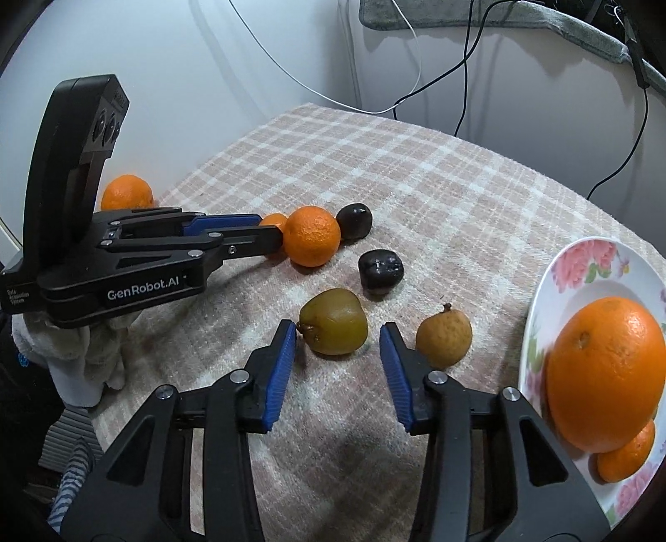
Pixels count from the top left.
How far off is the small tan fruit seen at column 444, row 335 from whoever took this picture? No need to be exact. 10 cm
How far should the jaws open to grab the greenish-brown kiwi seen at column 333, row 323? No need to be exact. 3 cm
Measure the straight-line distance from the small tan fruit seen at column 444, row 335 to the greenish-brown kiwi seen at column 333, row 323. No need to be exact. 5 cm
